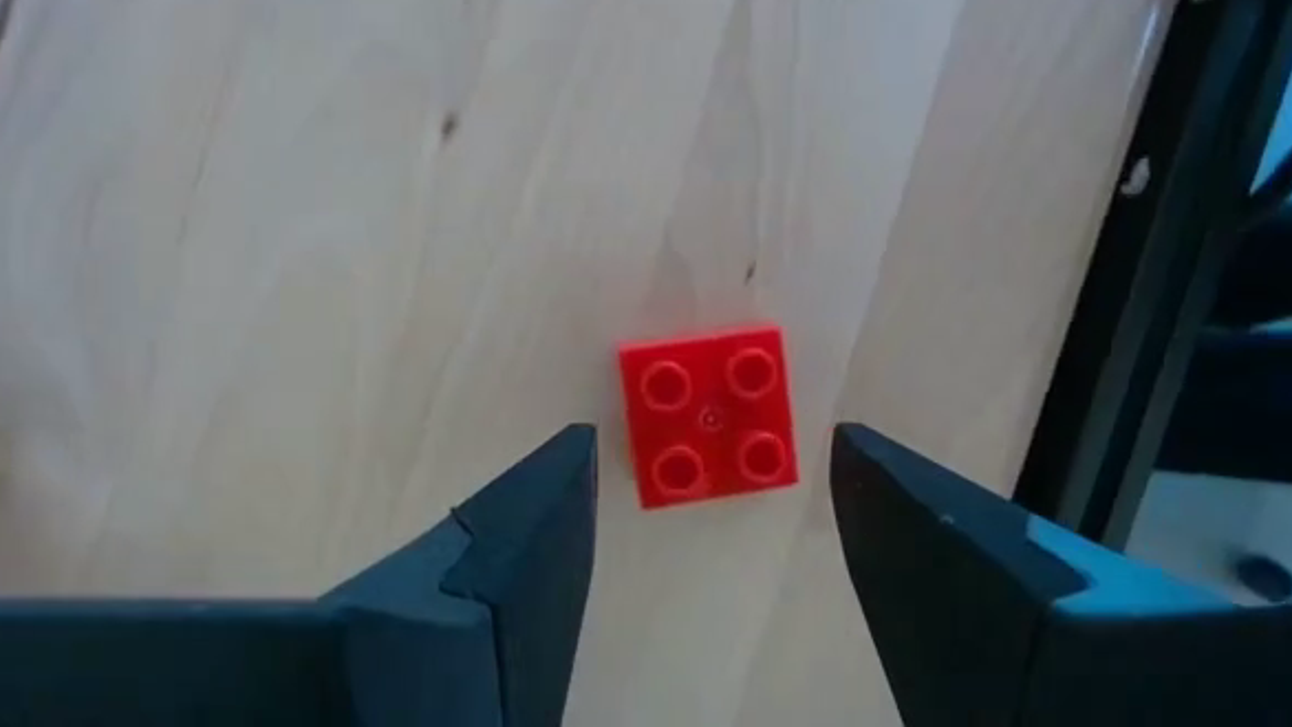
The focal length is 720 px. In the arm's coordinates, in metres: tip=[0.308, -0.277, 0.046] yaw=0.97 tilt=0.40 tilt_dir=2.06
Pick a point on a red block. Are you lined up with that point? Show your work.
Red block: at (708, 382)
Spot straight below the gripper: (662, 436)
Gap right in the image ≈ 0.008 m
Gap up in the image ≈ 0.011 m
Image right, in the arm's axes = (cos(yaw), sin(yaw)) = (cos(0.97), sin(0.97)) = (0.565, 0.825)
Image up, in the arm's axes = (-sin(yaw), cos(yaw)) = (-0.825, 0.565)
Move = gap right * image right + gap up * image up = 0.008 * (0.565, 0.825) + 0.011 * (-0.825, 0.565) = (-0.005, 0.013) m
New position = tip + move = (0.308, -0.277) + (-0.005, 0.013) = (0.303, -0.264) m
Distance to move = sqrt((-0.005)^2 + 0.013^2) = 0.014 m
Lined up (within 0.02 m)? 0.014 < 0.02, so yes
